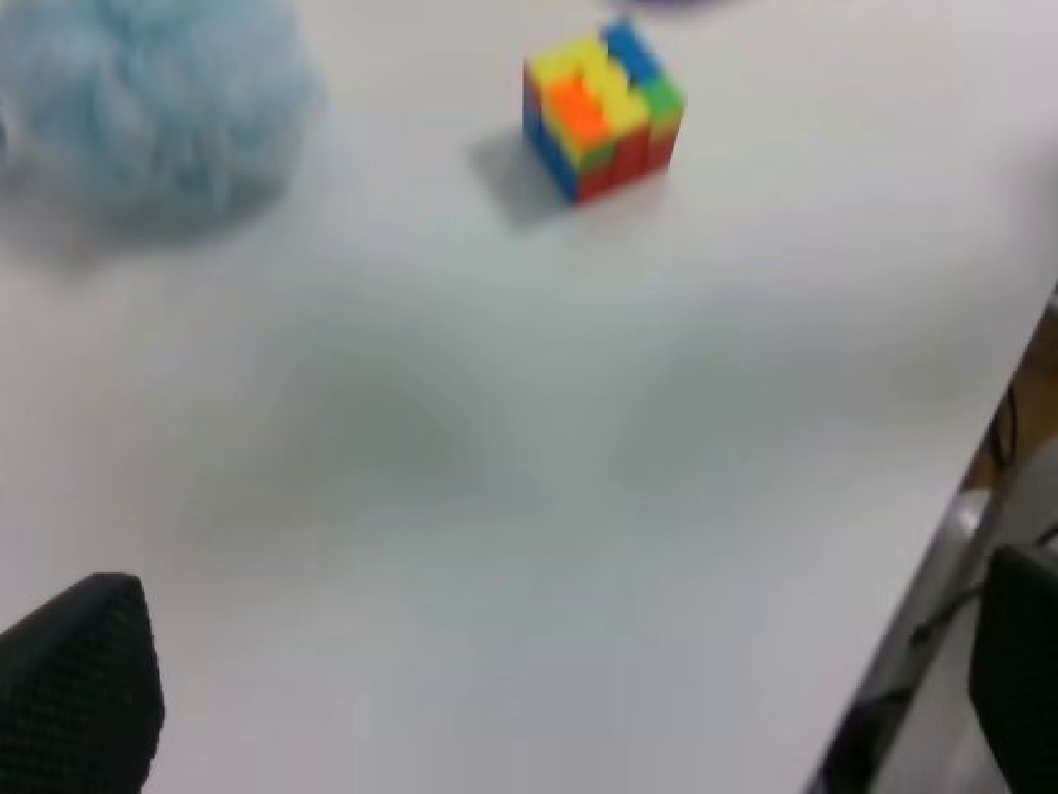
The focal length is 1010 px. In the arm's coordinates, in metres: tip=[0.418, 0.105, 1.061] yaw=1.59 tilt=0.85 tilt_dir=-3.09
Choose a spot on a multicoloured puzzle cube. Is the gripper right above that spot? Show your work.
Multicoloured puzzle cube: pixel (604, 108)
Where the gripper would land: below the picture
Offset right in the picture: about 0.025 m
Offset up in the picture: about 0.307 m
Picture right, in the arm's axes = (cos(yaw), sin(yaw)) = (cos(1.59), sin(1.59)) = (-0.019, 1.000)
Picture up, in the arm's axes = (-sin(yaw), cos(yaw)) = (-1.000, -0.019)
Move = offset right * picture right + offset up * picture up = 0.025 * (-0.019, 1.000) + 0.307 * (-1.000, -0.019) = (-0.307, 0.019) m
New position = tip + move = (0.418, 0.105) + (-0.307, 0.019) = (0.111, 0.124) m
Length of the move = sqrt((-0.307)^2 + 0.019^2) = 0.308 m
Lined up (within 0.02 m)? 0.308 >= 0.02, so no
